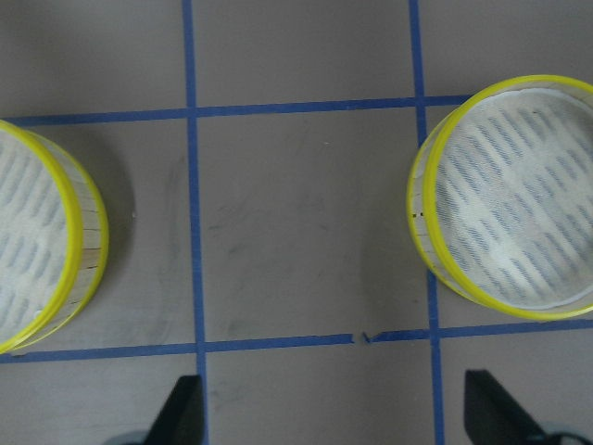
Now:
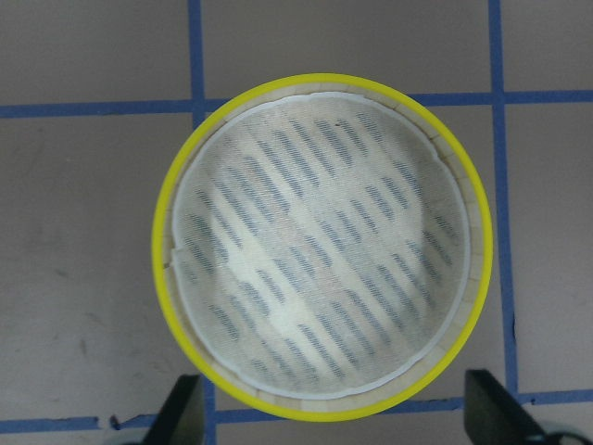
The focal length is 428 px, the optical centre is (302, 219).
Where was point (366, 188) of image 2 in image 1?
[556, 158]
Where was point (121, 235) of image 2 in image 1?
[367, 197]
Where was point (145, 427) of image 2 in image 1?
[389, 341]
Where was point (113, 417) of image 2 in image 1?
[363, 334]
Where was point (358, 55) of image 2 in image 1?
[540, 59]
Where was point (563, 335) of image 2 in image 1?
out of view
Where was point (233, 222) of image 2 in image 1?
[462, 184]
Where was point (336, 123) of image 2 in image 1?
[534, 111]
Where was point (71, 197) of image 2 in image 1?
[330, 170]
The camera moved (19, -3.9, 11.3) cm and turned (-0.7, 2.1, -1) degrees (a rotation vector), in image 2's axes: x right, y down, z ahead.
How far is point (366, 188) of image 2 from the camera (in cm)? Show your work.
In image 1: (556, 158)
Lens distortion: small
Corrected for the turn = (556, 158) rotated by (0.7, -2.1, 1) degrees = (537, 158)
Disparity in x = 537 − 366 = 171 px
Pixels from centre = 537 − 302 = 235 px
Depth = (focal length × move right − pixels from centre × move ahead) / disparity = (428 × 19 − 235 × 11.3) / 171 = (8132 − 2655.5) / 171 = 5476.5 / 171 = 32.0 cm
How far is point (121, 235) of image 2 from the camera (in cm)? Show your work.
In image 1: (367, 197)
Lens distortion: small
Corrected for the turn = (367, 197) rotated by (0.7, -2.1, 1) degrees = (351, 193)
Disparity in x = 351 − 121 = 230 px
Pixels from centre = 351 − 302 = 49 px
Depth = (focal length × move right − pixels from centre × move ahead) / disparity = (428 × 19 − 49 × 11.3) / 230 = (8132 − 553.7) / 230 = 7578.3 / 230 = 32.9 cm
